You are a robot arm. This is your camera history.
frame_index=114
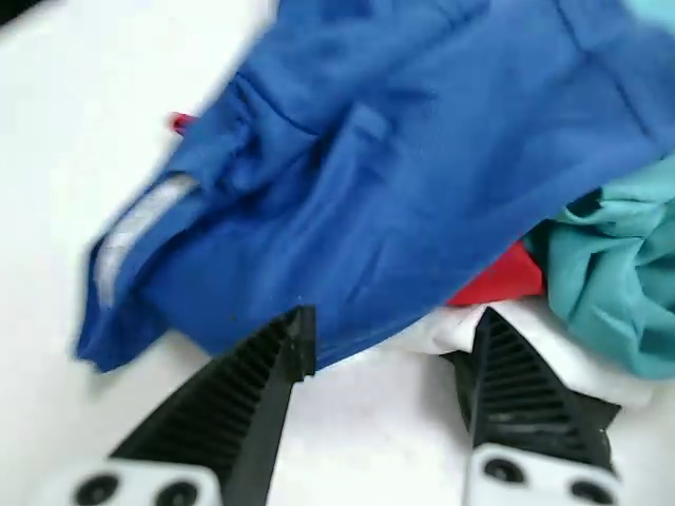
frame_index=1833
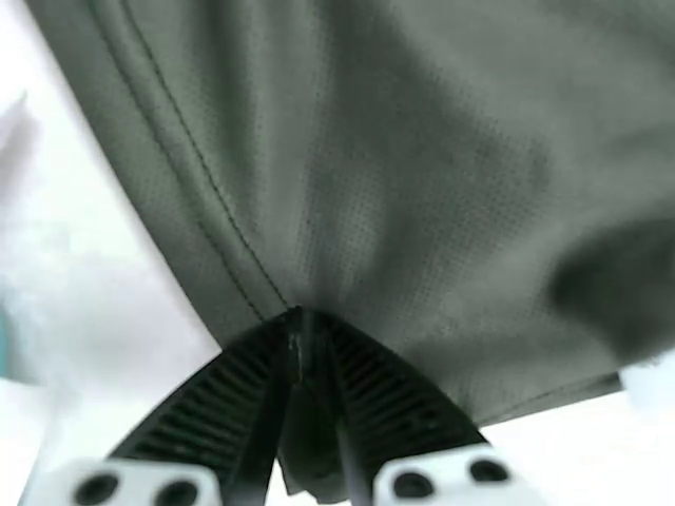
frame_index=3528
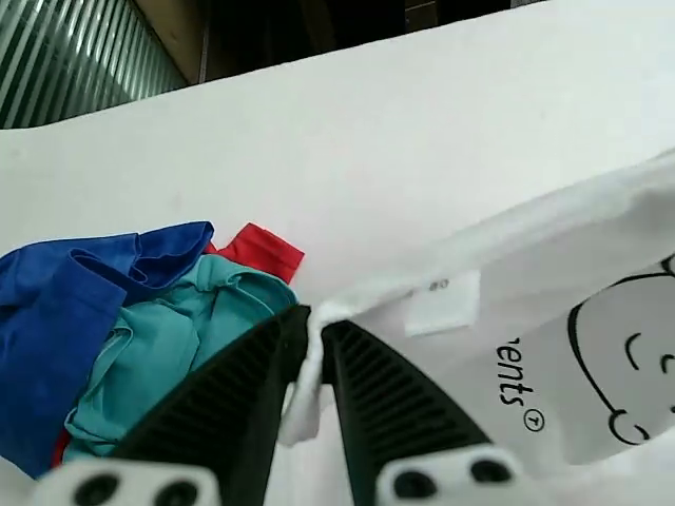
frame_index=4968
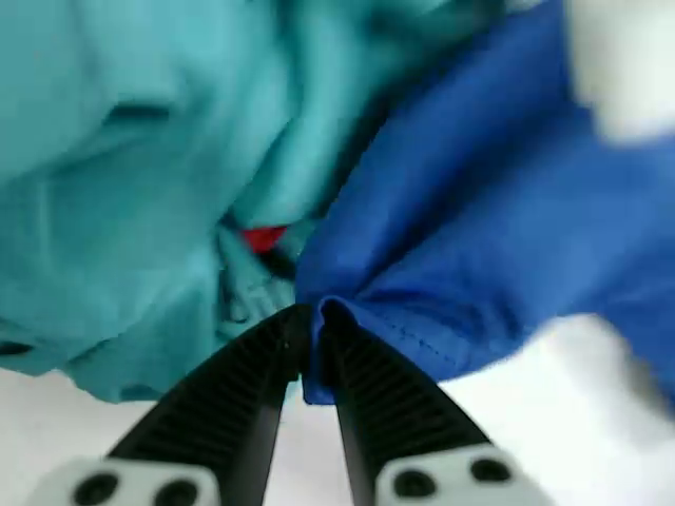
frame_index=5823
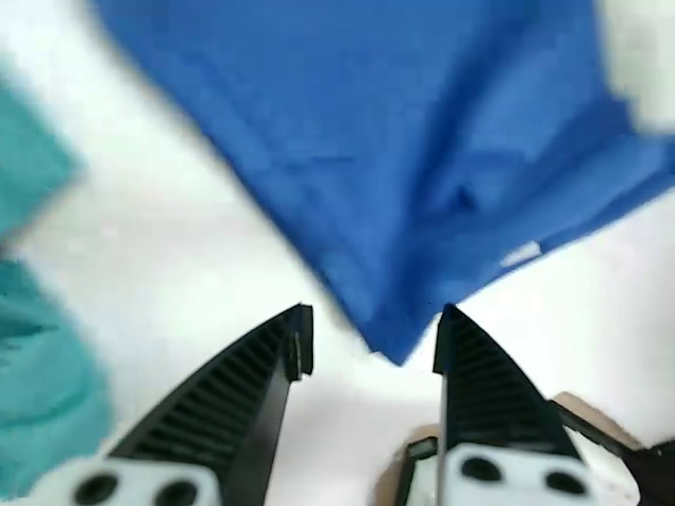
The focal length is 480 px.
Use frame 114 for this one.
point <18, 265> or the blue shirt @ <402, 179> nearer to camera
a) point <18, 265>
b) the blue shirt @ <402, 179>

b

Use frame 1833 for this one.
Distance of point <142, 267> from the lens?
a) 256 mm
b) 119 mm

b

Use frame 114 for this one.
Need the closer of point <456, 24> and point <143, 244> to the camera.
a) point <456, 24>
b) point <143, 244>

a

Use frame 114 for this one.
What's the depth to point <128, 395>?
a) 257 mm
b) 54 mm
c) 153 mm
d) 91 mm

a

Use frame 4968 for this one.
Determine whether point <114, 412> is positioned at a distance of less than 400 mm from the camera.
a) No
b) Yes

b

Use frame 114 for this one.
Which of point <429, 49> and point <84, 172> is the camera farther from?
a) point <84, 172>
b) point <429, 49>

a

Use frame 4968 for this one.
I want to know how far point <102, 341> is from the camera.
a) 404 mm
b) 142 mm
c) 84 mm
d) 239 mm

b

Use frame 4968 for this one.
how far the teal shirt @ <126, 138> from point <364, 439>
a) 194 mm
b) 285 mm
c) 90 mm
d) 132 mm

c

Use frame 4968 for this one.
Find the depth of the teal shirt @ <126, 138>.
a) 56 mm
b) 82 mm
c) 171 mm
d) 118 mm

d

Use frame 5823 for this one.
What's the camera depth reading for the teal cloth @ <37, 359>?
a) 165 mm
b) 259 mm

a

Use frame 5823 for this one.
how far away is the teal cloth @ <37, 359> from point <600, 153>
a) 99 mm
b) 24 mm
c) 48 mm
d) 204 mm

d

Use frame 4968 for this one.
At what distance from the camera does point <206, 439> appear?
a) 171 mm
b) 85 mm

b

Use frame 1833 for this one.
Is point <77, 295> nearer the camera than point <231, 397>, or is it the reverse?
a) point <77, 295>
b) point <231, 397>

b

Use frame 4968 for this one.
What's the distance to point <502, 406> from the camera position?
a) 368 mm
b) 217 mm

b

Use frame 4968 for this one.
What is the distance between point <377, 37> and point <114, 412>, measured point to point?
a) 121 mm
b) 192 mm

b

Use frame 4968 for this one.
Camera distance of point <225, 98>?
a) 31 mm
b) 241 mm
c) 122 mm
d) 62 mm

c

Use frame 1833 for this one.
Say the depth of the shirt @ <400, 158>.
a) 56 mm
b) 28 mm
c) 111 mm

c

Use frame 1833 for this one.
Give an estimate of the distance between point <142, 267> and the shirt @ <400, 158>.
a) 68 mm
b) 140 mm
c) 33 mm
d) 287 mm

a

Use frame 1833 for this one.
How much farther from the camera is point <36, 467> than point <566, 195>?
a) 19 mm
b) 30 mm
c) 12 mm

b

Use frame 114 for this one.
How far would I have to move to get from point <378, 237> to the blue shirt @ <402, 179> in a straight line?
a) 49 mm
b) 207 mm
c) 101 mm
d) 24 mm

d

